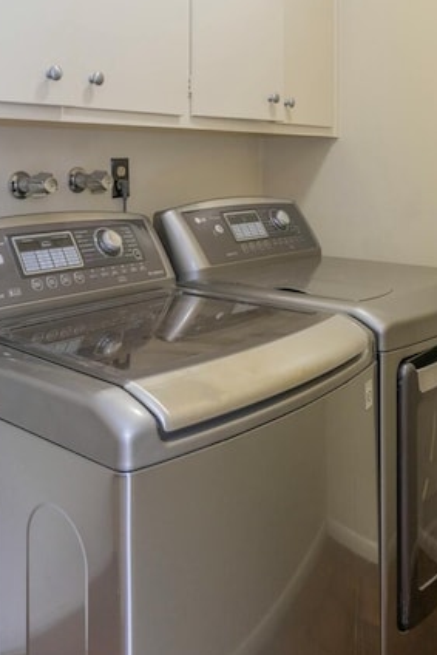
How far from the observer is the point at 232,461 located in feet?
3.37

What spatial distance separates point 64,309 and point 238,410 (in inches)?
22.1

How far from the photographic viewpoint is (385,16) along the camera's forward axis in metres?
2.24

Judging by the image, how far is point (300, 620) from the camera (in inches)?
48.4

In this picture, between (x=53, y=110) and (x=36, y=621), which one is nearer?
(x=36, y=621)

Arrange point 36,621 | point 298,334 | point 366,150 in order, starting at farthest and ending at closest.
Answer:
point 366,150
point 298,334
point 36,621

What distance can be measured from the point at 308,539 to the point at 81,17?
1.08 metres

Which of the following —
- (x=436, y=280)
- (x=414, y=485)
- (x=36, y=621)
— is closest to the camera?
(x=36, y=621)

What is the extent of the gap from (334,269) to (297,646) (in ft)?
3.39

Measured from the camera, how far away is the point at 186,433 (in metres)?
0.95

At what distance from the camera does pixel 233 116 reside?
6.14 ft

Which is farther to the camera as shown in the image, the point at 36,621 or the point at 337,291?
the point at 337,291

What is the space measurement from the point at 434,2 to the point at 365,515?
1.60 meters

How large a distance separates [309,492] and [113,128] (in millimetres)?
1027

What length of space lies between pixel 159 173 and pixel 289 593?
130 cm

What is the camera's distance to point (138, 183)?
6.67ft

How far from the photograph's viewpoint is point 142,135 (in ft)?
6.63

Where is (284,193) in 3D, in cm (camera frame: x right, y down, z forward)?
(24, -50, 259)

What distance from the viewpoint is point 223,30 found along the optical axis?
1.78m

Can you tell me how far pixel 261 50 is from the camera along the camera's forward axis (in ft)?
6.34

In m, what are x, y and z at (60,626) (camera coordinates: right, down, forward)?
(-0.22, 0.40, 1.01)

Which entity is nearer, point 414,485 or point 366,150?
point 414,485

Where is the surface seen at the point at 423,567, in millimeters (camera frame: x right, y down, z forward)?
(417, 484, 1649)
